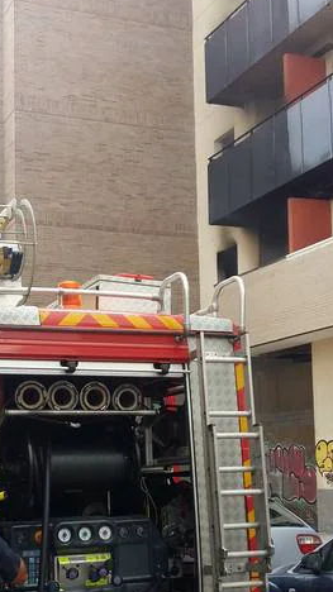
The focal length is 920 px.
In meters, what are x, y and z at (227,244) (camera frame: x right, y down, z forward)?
(1.35, -1.13, 20.78)

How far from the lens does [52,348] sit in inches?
194

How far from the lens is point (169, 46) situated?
27426 millimetres

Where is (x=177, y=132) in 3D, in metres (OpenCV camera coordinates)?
(0.31, -4.67, 26.87)

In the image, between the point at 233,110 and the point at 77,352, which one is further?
the point at 233,110

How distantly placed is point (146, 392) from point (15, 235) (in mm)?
3702

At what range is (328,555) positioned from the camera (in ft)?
21.8

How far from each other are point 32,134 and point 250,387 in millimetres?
19939

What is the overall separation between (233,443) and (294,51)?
15.0 meters

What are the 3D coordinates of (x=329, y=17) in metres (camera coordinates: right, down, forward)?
(2.98, -5.09, 17.58)

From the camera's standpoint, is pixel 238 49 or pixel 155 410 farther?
pixel 238 49

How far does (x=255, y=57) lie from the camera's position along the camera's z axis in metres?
19.2

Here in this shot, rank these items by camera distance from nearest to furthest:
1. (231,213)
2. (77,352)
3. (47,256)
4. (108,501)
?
(77,352)
(108,501)
(231,213)
(47,256)

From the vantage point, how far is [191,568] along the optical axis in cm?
527

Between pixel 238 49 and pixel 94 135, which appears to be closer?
pixel 238 49

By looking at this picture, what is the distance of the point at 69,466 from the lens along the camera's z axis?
535 centimetres

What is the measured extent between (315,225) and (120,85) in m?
10.5

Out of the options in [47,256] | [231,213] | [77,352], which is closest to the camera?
[77,352]

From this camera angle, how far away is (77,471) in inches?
211

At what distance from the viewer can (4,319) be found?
4.87m

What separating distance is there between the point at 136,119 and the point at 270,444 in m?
10.8

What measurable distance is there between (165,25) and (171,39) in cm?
44

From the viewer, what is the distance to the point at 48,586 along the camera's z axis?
16.3 ft
